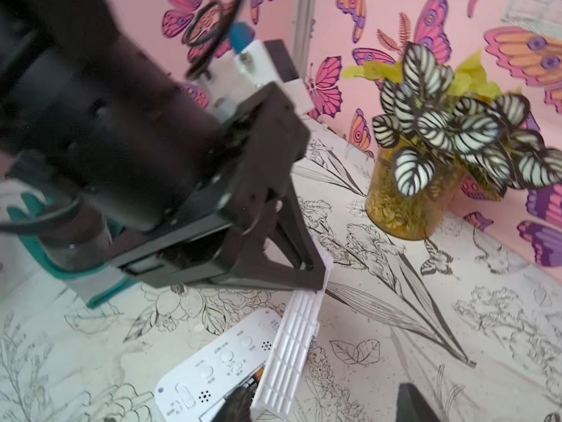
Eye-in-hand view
If you stood in front of the camera looking at it, would the potted plant be on your right? No
Starting from the middle of the photo, should the arm slide right or left to avoid the potted plant? Left
